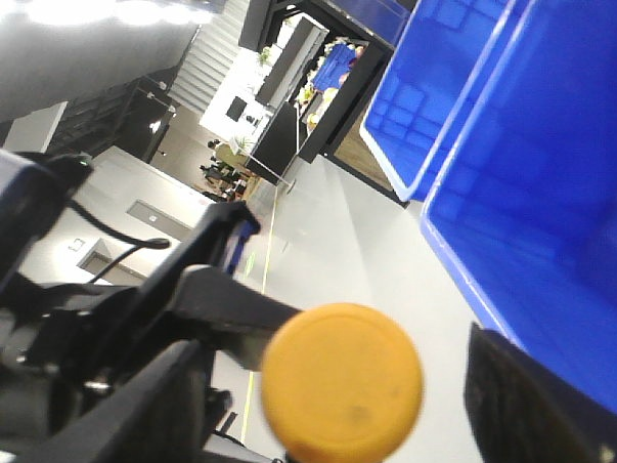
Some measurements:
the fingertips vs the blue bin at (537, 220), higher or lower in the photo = lower
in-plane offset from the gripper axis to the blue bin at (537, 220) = right by 19.7 cm; down by 8.2 cm
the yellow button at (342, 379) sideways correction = right by 0.2 cm
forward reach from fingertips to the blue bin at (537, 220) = 34.3 cm
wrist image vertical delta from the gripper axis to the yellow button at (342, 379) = down by 0.1 cm
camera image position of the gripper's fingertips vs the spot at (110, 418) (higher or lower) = higher
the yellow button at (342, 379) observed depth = 11.6 cm
